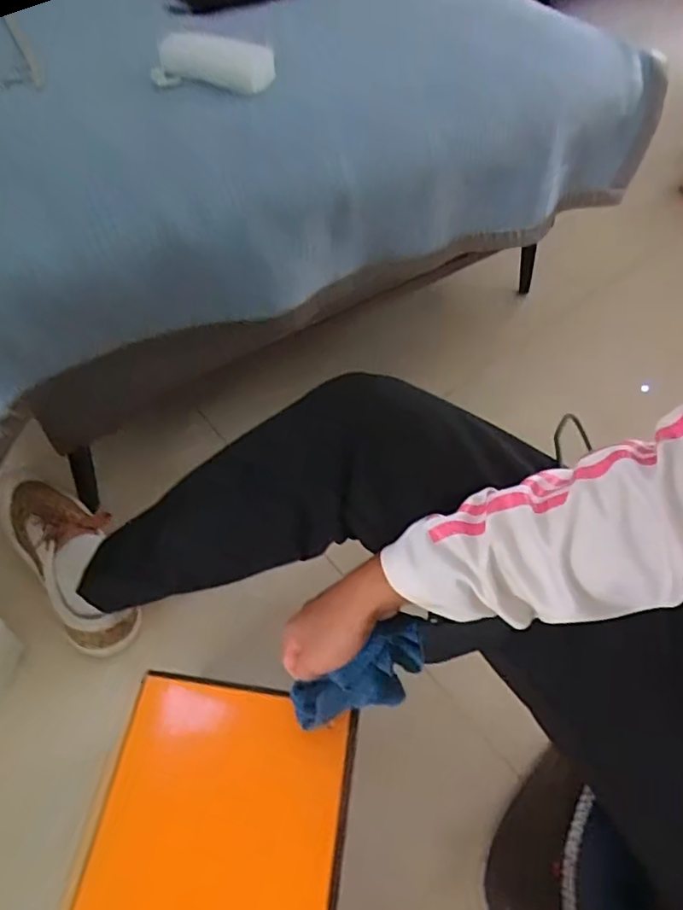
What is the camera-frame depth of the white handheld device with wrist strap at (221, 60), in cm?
66.6
